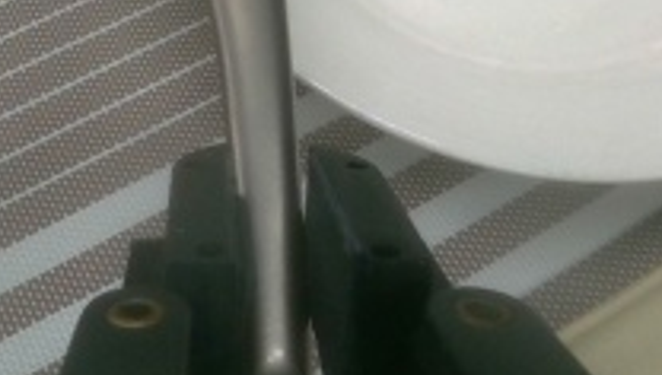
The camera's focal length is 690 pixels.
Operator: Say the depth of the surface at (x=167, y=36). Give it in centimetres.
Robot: Depth: 20.3 centimetres.
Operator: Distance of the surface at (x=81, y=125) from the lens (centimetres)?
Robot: It's roughly 18.9 centimetres from the lens.
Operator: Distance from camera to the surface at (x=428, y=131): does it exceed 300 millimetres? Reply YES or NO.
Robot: NO
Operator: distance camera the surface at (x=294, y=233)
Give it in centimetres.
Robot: Maybe 9.6 centimetres.
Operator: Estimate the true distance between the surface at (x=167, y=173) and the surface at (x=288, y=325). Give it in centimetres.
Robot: Estimated: 10.4 centimetres.
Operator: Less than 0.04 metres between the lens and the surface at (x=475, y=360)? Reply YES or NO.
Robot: NO
